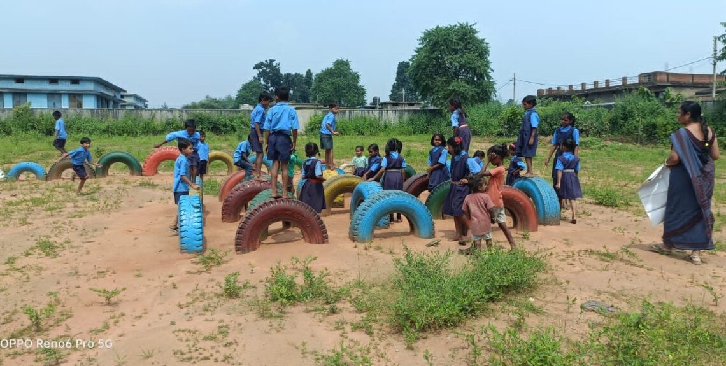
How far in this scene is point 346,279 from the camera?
5.63m

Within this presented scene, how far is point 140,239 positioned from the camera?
757 cm

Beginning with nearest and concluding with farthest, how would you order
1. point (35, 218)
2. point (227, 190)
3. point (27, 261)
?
point (27, 261) < point (35, 218) < point (227, 190)

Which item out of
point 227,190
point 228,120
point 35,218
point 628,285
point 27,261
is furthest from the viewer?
point 228,120

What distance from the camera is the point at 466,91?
3378cm

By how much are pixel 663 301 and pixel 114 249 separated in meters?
6.50

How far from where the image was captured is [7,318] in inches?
185

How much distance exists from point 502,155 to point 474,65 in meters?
28.2

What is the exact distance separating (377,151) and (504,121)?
2142 cm

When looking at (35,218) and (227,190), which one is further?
(227,190)

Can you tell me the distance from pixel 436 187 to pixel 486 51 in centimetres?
2862

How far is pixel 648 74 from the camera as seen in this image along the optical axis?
137 feet

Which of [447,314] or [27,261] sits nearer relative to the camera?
[447,314]

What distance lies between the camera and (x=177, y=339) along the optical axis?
4.24 meters

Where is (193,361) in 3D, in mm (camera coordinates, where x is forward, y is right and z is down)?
(3896, -1265, 1334)

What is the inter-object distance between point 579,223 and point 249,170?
6.33 m

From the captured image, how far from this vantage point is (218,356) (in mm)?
3979

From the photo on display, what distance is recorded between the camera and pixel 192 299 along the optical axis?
16.8 feet

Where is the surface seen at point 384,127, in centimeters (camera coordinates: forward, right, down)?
(3412, 139, -362)

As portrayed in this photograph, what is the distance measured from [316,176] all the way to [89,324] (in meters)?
4.10

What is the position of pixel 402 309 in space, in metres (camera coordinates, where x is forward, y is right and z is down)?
(4.40, 0.33, 1.06)

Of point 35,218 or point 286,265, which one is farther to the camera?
point 35,218

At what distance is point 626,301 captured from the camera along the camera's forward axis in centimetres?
487
